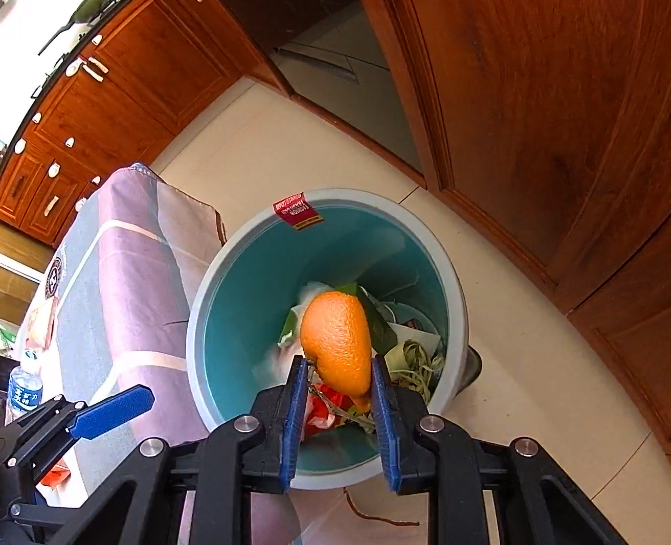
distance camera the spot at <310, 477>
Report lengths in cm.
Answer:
17.8
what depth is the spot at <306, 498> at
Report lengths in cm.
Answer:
25.6
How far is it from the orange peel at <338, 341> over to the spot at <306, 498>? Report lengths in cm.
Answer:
25.0
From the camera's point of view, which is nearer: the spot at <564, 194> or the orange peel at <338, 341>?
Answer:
orange peel at <338, 341>
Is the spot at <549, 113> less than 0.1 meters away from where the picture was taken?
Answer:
No.
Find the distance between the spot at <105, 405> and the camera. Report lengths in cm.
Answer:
13.5
